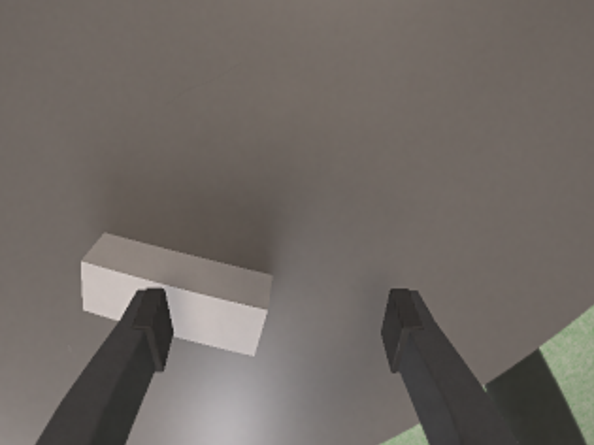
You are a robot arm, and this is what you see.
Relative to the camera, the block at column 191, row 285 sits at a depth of 0.18 m.
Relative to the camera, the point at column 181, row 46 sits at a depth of 0.15 m.
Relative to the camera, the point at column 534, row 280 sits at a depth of 0.20 m.
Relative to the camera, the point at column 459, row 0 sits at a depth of 0.14 m.
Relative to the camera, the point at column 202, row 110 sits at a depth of 0.16 m.
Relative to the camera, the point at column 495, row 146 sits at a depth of 0.16 m.
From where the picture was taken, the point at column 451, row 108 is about 0.16 m away.
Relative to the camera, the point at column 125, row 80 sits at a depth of 0.16 m.
